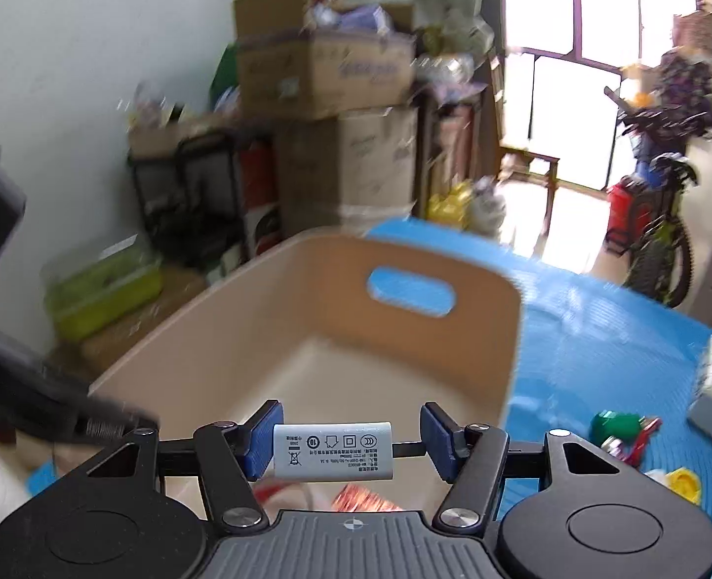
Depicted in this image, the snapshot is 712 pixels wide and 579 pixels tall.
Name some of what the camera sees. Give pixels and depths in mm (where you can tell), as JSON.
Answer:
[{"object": "yellow toy", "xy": [684, 483]}, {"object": "green bottle", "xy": [617, 424], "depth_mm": 248}, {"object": "white charger", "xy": [333, 451], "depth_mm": 112}]

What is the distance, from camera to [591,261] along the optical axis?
60.62 inches

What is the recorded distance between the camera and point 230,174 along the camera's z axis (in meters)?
0.991

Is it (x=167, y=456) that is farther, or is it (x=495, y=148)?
(x=495, y=148)

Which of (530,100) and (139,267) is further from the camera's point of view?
(530,100)

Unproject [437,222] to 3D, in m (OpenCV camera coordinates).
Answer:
(0.327, -0.274, 1.457)

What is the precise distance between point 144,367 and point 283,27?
2.701 feet

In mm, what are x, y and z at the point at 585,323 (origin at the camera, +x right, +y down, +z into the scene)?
(289, 37, 400)

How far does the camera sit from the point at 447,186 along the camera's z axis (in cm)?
159.1

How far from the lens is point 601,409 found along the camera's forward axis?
0.944ft

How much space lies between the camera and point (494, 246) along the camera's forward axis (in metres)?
0.571

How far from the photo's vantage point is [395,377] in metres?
0.332

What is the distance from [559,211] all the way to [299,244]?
2.264 meters

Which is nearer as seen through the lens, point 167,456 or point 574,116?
point 167,456

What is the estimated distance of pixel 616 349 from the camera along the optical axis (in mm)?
357

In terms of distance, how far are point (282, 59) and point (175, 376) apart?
0.791 metres

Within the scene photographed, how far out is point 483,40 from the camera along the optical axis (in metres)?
1.379

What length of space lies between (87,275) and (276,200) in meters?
0.604
